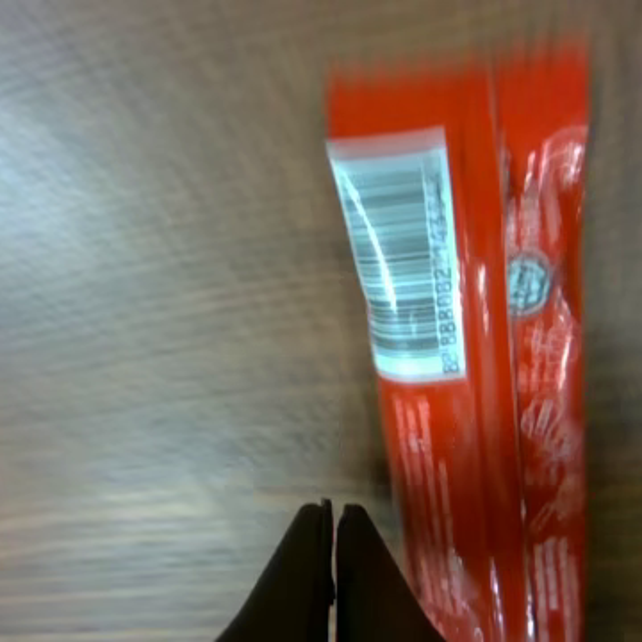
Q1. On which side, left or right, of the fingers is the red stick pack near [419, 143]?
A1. Right

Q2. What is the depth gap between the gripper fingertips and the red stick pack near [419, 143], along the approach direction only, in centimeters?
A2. 0.9 centimeters

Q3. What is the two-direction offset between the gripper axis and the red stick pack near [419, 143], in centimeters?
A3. Right: 1.2 centimeters / up: 6.0 centimeters

